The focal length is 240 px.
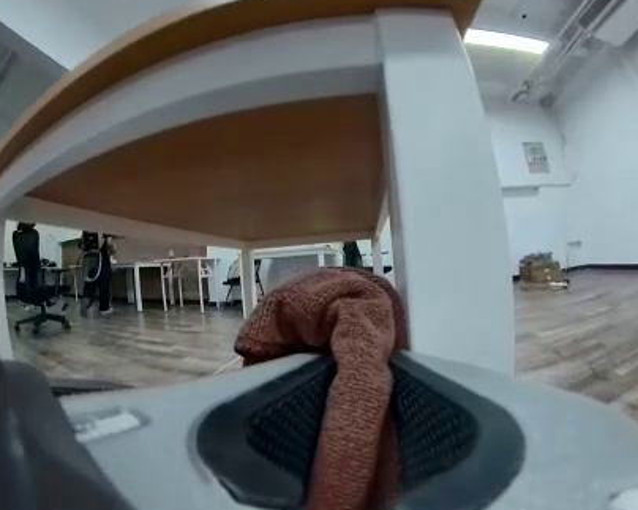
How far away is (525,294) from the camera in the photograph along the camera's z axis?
195.8 centimetres

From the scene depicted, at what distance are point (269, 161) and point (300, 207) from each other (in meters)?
0.293

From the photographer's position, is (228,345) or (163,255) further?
(163,255)

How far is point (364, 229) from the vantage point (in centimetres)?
112.9

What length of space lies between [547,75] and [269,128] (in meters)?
4.387

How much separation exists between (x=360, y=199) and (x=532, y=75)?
4147 mm

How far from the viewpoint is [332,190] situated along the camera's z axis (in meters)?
0.485

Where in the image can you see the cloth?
(337, 348)

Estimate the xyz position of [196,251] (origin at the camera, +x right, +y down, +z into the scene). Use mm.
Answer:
(-1933, -29, 3689)

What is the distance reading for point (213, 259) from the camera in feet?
10.983

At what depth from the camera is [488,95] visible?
271.9cm

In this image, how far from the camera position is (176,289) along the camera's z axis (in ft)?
12.401

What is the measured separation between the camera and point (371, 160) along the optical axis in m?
0.331

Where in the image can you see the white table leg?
(446, 199)

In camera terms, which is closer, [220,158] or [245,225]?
[220,158]

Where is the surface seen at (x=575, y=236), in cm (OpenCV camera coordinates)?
(399.9, -21.7, 242.8)

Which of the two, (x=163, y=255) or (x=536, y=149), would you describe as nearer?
(x=536, y=149)

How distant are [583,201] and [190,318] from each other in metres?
5.782

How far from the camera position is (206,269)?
3287mm
